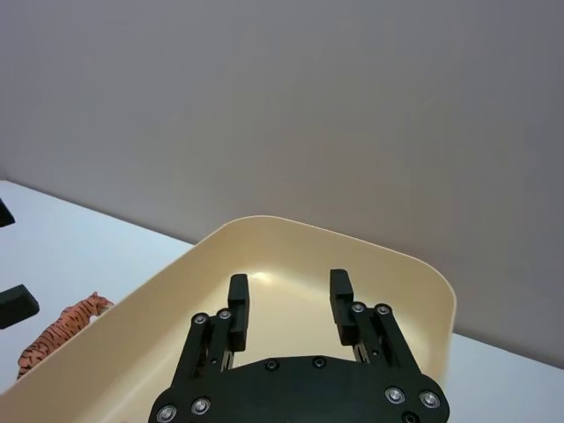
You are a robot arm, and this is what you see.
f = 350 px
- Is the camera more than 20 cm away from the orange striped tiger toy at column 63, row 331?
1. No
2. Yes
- 2
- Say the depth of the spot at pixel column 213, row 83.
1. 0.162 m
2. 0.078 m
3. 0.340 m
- 3
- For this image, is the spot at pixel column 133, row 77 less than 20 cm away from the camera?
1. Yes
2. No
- 2
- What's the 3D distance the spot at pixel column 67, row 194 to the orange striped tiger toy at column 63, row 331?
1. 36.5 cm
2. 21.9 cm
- 1
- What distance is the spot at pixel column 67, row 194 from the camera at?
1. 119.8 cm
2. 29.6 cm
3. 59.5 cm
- 3
